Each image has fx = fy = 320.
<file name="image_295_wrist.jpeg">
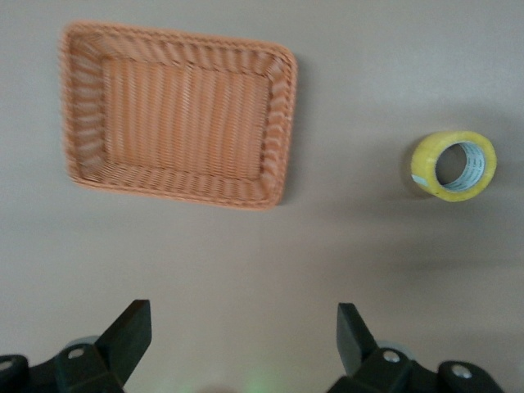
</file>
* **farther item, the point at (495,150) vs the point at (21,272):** The point at (21,272)
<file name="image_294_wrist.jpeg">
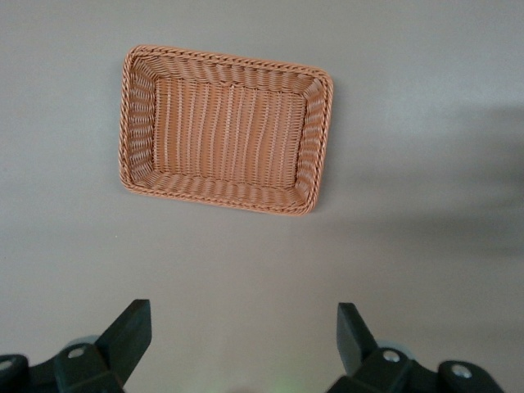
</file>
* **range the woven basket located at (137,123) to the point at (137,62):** 9.9 cm
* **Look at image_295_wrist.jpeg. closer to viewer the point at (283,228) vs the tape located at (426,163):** The tape located at (426,163)
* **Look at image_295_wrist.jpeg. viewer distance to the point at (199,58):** 48.6 cm
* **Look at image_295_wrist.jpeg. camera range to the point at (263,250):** 58.7 cm
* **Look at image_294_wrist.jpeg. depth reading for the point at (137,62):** 52.0 cm
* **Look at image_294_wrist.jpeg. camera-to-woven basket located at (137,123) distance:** 55.2 cm
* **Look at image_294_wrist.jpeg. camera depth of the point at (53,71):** 57.8 cm
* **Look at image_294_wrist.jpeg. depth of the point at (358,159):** 59.0 cm
